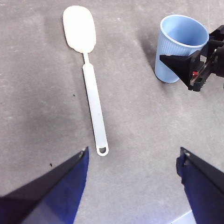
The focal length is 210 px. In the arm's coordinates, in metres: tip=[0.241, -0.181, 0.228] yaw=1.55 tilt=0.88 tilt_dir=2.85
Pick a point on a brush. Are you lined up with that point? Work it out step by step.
Brush: pixel (89, 75)
Where the gripper would land if it went straight down: (90, 194)
Offset right in the picture ≈ -0.021 m
Offset up in the picture ≈ 0.199 m
Picture right, in the arm's axes = (cos(yaw), sin(yaw)) = (cos(1.55), sin(1.55)) = (0.021, 1.000)
Picture up, in the arm's axes = (-sin(yaw), cos(yaw)) = (-1.000, 0.021)
Move = offset right * picture right + offset up * picture up = -0.021 * (0.021, 1.000) + 0.199 * (-1.000, 0.021) = (-0.199, -0.017) m
Target = tip + move = (0.241, -0.181) + (-0.199, -0.017) = (0.042, -0.198) m
Length of the move = sqrt((-0.199)^2 + (-0.017)^2) = 0.200 m
Lined up (within 0.02 m)? 0.200 >= 0.02, so no
